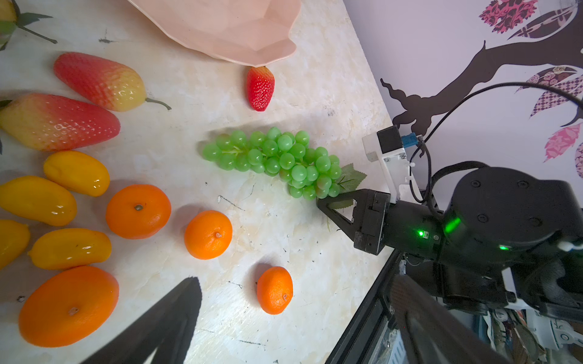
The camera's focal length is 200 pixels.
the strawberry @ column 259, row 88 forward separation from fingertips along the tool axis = 8.9 inches.
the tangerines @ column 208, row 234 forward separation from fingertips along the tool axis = 3.1 inches.
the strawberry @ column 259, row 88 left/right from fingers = Left: 1.7 inches.
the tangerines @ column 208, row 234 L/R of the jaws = Left.
